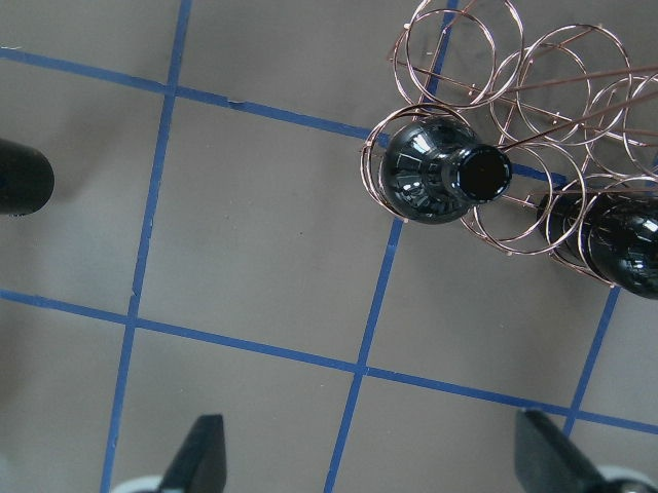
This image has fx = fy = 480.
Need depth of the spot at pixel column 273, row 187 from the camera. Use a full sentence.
The z-distance from the camera to the spot at pixel column 273, row 187 is 470 mm.
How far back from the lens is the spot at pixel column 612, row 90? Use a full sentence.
In camera coordinates, the spot at pixel column 612, row 90 has a depth of 455 mm.
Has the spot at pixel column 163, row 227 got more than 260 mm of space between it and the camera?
yes
